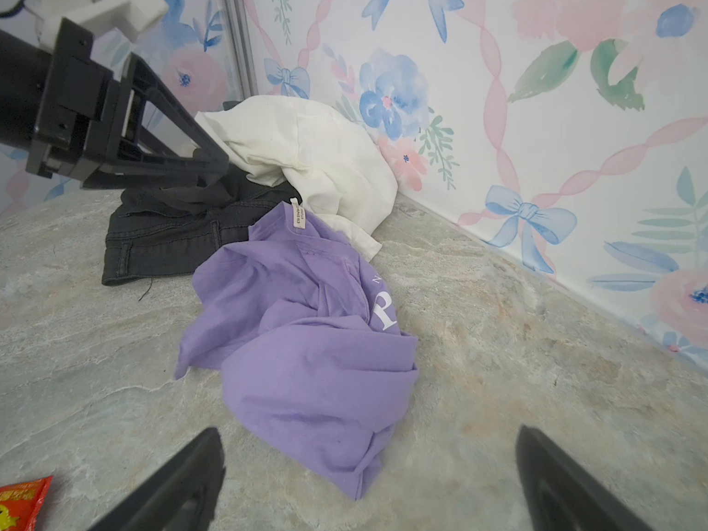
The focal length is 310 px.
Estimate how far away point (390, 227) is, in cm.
56.7
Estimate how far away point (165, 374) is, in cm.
37.3
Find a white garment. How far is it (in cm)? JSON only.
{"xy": [276, 134], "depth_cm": 50.3}
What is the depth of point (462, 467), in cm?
34.5
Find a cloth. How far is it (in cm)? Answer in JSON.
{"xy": [297, 330], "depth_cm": 31.8}
